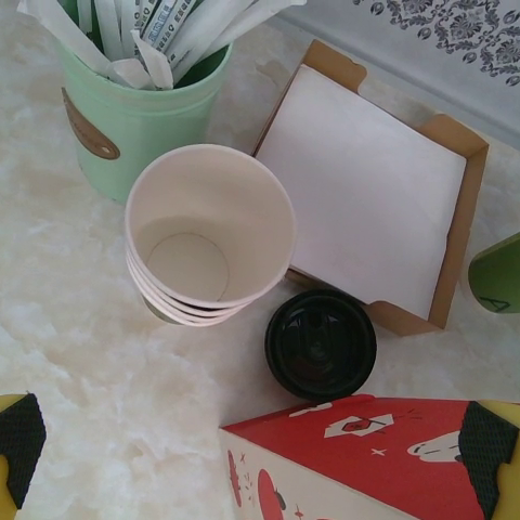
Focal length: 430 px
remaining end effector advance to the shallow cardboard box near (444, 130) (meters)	0.380
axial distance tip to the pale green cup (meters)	0.198
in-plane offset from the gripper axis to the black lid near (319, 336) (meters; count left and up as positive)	-0.057, -0.141
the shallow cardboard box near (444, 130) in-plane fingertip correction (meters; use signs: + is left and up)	-0.196, 0.004
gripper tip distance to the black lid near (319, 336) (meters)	0.273
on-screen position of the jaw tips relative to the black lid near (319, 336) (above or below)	below
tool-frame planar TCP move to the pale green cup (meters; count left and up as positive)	0.078, 0.033
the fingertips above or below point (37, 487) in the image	above
